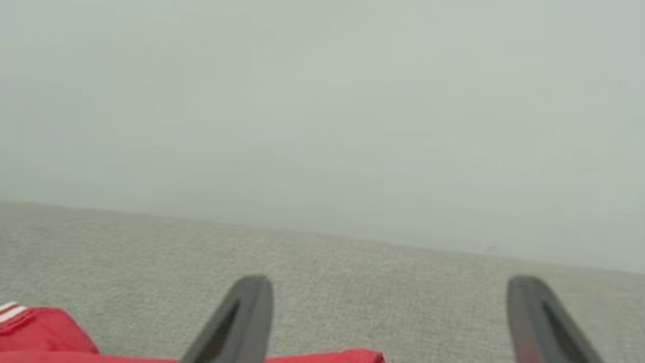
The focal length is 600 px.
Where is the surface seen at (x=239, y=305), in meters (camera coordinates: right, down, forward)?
(-0.014, 0.021, 0.100)

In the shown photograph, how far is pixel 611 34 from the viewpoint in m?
0.526

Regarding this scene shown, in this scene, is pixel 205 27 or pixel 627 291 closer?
pixel 627 291

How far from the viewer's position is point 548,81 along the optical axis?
0.554 metres

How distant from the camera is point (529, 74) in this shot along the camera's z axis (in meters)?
0.557

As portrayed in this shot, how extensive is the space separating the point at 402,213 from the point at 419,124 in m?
0.099

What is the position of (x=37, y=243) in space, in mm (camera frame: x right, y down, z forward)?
(-205, 45, 445)

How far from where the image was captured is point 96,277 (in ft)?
1.279

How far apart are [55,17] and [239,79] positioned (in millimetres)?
211

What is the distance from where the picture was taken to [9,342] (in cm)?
28.0

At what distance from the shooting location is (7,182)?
779 millimetres

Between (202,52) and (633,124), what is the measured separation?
1.419 ft

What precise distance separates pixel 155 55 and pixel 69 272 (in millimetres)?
325

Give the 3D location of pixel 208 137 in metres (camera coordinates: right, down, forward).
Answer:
(-0.123, -0.047, 0.675)

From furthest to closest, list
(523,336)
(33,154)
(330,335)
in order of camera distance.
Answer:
(33,154), (330,335), (523,336)

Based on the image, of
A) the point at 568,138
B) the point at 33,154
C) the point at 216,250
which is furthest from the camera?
the point at 33,154

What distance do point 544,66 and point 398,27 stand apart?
14.1 centimetres

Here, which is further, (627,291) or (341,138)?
(341,138)

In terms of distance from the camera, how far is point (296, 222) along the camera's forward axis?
678 mm

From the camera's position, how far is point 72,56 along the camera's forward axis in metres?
0.690

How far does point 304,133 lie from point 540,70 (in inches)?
9.63

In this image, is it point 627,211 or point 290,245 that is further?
point 627,211

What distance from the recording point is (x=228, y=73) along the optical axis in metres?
0.644
